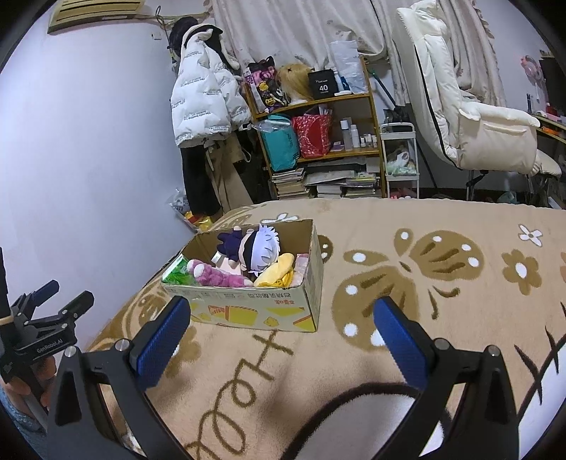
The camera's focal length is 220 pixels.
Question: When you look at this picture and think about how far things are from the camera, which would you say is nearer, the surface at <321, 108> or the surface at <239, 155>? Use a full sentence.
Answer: Between the surface at <239, 155> and the surface at <321, 108>, the nearer to the camera turns out to be the surface at <321, 108>.

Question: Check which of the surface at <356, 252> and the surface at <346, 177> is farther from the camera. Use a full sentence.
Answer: Comparing how far the surface at <356, 252> and the surface at <346, 177> are from the camera, the farther is the surface at <346, 177>.

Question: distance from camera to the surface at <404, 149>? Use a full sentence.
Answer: The picture puts the surface at <404, 149> at a depth of 104.3cm.

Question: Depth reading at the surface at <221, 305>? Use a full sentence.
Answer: The camera's distance to the surface at <221, 305> comes out to 30.5cm.

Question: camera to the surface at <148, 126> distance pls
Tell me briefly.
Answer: The depth of the surface at <148, 126> is 108.9cm.

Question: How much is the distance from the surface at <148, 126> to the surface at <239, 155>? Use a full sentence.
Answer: The real-world distance between the surface at <148, 126> and the surface at <239, 155> is approximately 66.5cm.

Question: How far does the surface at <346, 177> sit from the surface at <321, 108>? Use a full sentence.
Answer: A straight line from the surface at <321, 108> to the surface at <346, 177> would be 43.1cm long.

